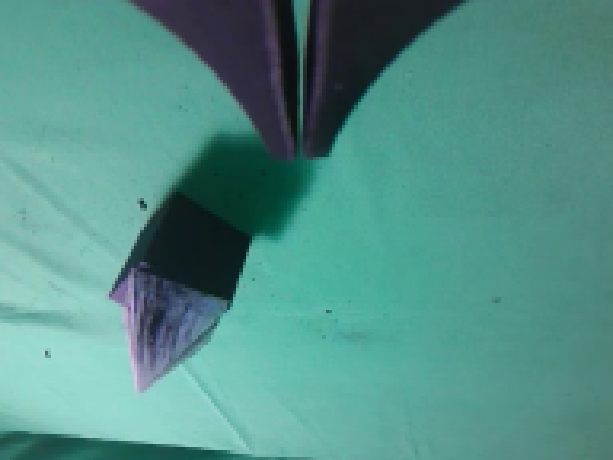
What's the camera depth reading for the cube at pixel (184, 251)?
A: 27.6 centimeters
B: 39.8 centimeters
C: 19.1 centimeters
A: 27.6 centimeters
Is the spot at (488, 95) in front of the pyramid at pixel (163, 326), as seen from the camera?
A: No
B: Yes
B: Yes
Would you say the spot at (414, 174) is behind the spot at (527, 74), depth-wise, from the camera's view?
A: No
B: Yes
B: Yes
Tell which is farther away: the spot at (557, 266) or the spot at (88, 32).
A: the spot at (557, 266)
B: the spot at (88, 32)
A: the spot at (557, 266)
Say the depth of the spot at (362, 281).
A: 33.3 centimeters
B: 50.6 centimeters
A: 33.3 centimeters
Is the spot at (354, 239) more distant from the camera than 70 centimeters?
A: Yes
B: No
B: No
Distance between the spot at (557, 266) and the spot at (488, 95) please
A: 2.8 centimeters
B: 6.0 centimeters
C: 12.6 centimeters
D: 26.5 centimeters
C: 12.6 centimeters
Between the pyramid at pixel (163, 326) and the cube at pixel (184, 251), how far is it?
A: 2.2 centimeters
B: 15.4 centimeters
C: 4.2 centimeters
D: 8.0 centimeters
C: 4.2 centimeters
